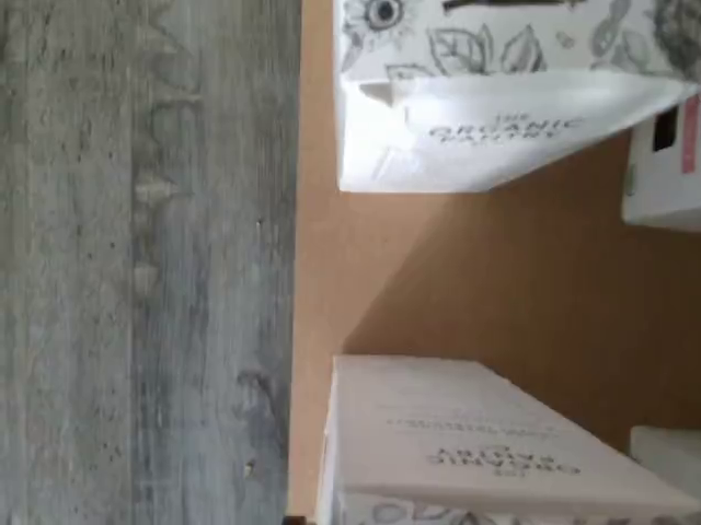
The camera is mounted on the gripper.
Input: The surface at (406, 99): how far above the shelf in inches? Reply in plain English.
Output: Its height is 7.1 inches.
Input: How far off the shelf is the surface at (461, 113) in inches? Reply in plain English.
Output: It's 6.8 inches up.
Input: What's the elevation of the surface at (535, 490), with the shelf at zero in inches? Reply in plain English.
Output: It's 6.9 inches up.
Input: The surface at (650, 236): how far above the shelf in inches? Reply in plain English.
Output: Its height is 0.0 inches.
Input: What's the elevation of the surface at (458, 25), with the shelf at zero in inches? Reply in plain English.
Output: It's 7.3 inches up.
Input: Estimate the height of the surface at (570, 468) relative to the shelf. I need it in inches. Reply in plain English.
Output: It's 6.3 inches up.
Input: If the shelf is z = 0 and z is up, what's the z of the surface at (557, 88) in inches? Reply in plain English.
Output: Its height is 7.2 inches.
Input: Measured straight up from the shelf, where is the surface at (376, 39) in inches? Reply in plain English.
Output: It's 7.2 inches up.
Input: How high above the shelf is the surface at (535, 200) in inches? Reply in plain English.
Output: It's 0.0 inches up.
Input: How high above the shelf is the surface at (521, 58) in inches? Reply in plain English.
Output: Its height is 7.3 inches.
